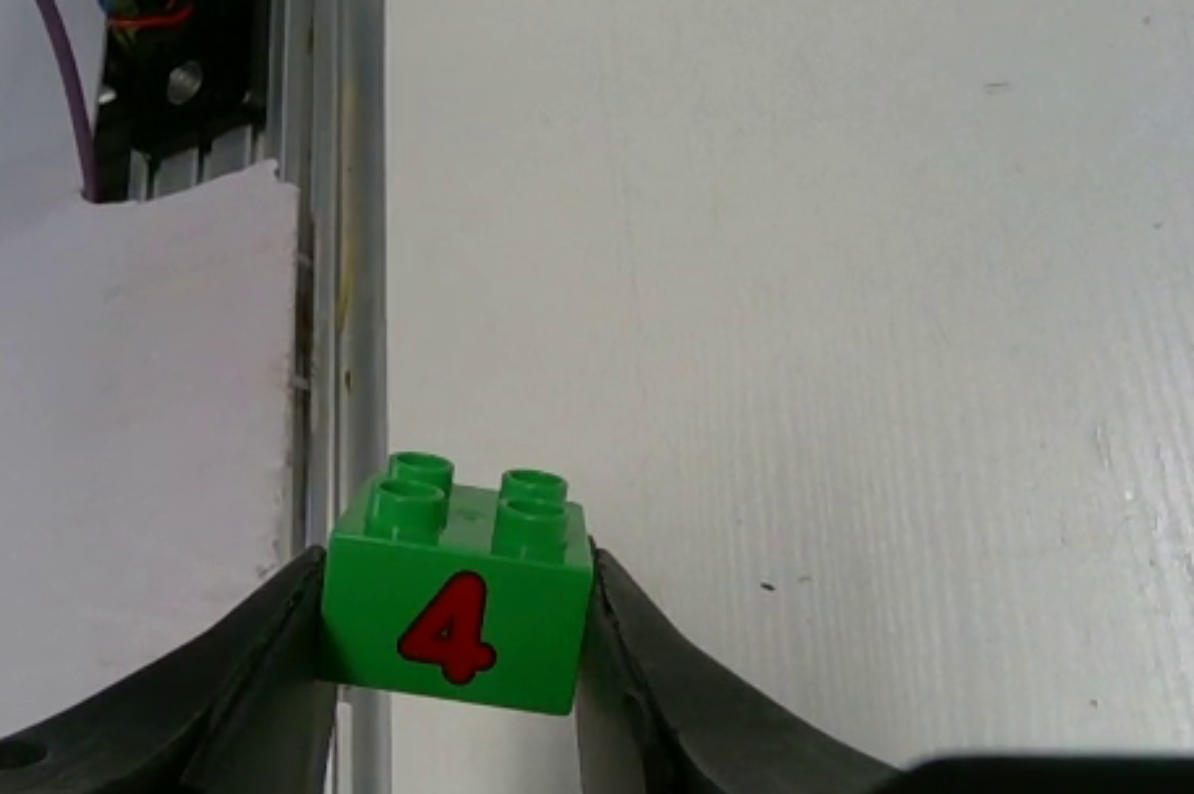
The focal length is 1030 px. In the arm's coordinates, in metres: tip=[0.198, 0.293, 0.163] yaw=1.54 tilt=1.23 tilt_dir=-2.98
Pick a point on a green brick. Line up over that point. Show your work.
Green brick: pixel (463, 575)
Going straight down, the gripper lands at: (459, 573)
Offset right in the picture ≈ 0.014 m
Offset up in the picture ≈ -0.006 m
Picture right, in the arm's axes = (cos(yaw), sin(yaw)) = (cos(1.54), sin(1.54)) = (0.031, 1.000)
Picture up, in the arm's axes = (-sin(yaw), cos(yaw)) = (-1.000, 0.031)
Move = offset right × picture right + offset up × picture up = 0.014 × (0.031, 1.000) + (-0.006) × (-1.000, 0.031) = (0.006, 0.014) m
Target = tip + move = (0.198, 0.293) + (0.006, 0.014) = (0.204, 0.307) m
Length of the move = √(0.006² + 0.014²) = 0.015 m
Already lined up (within 0.02 m)? 0.015 < 0.02, so yes
